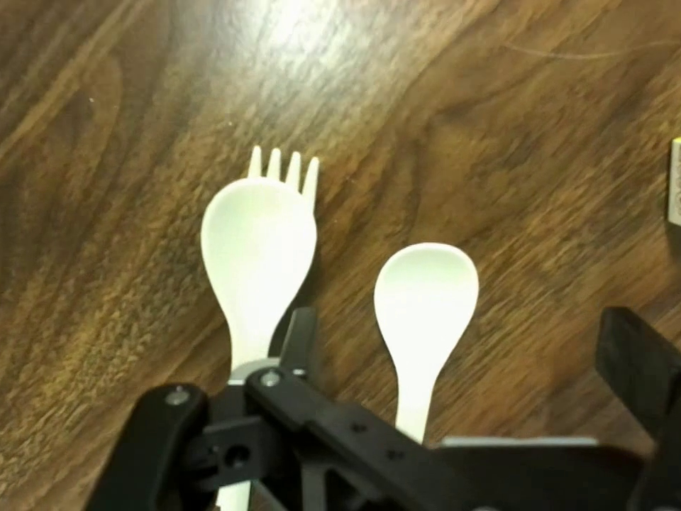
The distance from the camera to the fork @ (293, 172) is 0.180m.
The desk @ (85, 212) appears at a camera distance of 0.185m.
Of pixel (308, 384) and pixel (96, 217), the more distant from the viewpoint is pixel (96, 217).
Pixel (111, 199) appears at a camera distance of 0.184m.
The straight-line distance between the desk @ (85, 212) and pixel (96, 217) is 0.004m.
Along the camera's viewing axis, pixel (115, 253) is 0.189m out.
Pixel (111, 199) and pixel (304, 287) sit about 0.073m from each other.
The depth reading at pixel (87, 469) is 0.215m.
